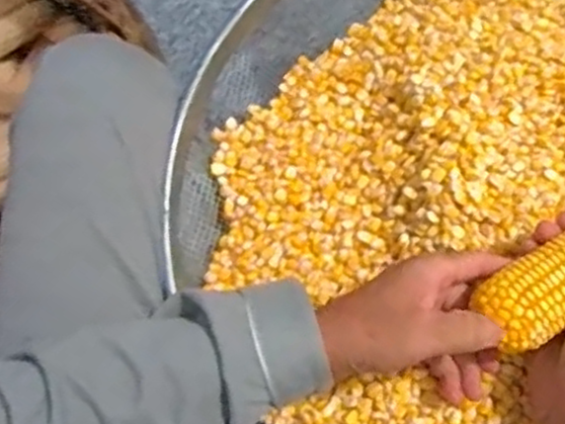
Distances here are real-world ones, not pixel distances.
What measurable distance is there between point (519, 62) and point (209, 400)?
334 millimetres

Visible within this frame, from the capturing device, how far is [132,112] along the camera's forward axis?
1.706ft

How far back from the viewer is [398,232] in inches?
20.90

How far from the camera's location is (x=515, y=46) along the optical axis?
538 millimetres

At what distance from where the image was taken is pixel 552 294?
16.74 inches

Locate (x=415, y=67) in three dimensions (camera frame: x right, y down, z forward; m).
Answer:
(0.107, -0.114, 0.547)

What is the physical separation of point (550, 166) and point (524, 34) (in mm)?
114

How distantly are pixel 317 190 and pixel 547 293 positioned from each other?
8.06 inches

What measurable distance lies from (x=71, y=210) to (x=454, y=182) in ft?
0.834

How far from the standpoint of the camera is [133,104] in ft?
1.711

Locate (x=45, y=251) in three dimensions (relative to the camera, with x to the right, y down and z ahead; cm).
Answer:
(-14.0, 2.4, 48.3)

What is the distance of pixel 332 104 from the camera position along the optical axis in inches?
22.93

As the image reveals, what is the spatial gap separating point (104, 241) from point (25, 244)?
50 mm

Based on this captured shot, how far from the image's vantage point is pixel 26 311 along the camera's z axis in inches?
18.72

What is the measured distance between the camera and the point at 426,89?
1.720ft

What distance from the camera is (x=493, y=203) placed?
1.645ft

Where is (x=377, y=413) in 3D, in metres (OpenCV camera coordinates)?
(0.070, 0.140, 0.494)

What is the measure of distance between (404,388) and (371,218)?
131 millimetres
